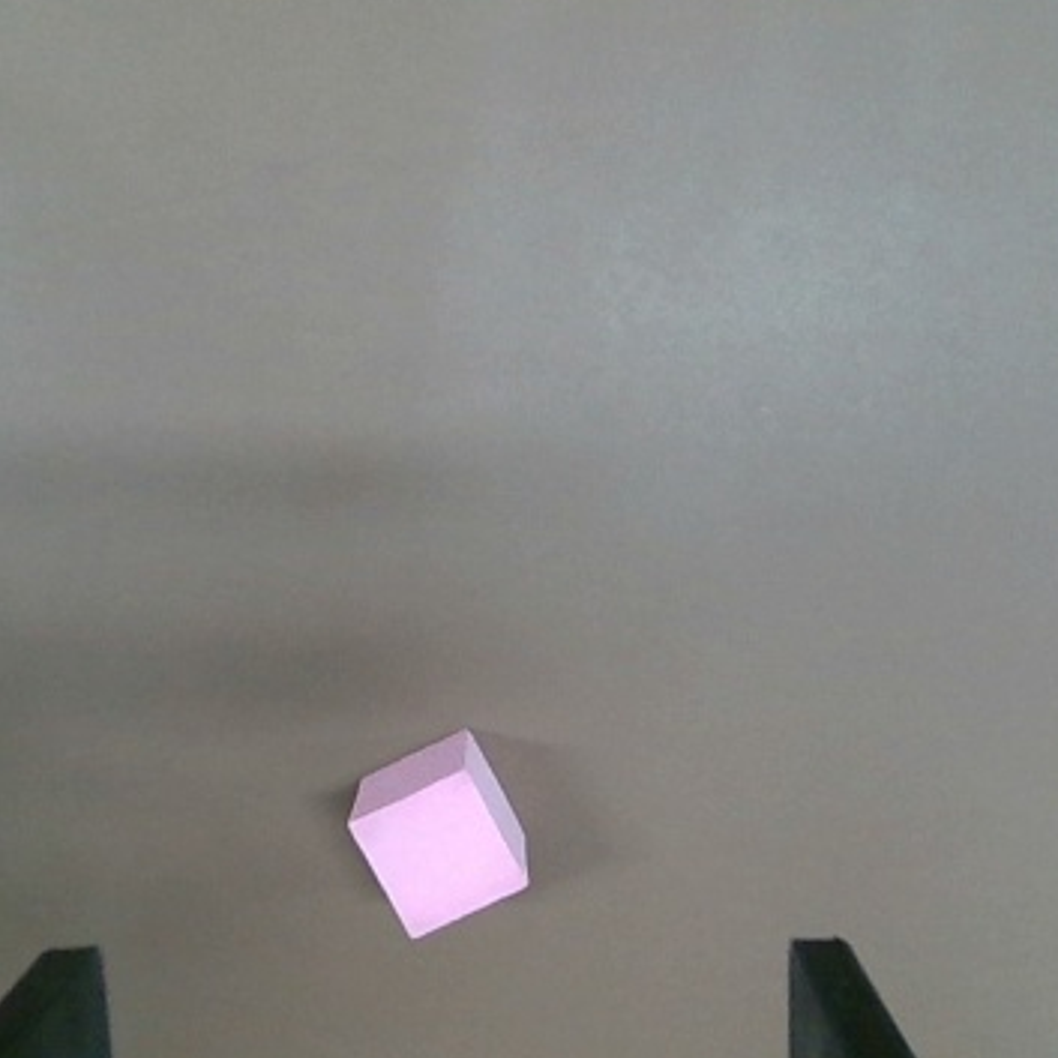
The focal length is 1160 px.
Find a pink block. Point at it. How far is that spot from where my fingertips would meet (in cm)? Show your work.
Where the fingertips would meet: at (452, 957), depth ≈ 16.4 cm
Pink block: at (433, 822), depth ≈ 51.4 cm
Ahead = object depth - fingertip depth = 51.4 - 16.4 = 35.0 cm
Right of the fingertips ≈ -3.2 cm
Down from the fingertips ≈ 6.8 cm
Straight-line distance = √(ahead² + right² + down²) = √(35.0² + (-3.2)² + 6.8²) = 35.8 cm
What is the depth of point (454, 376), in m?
0.55
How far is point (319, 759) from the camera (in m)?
0.57
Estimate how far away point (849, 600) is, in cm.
56.0
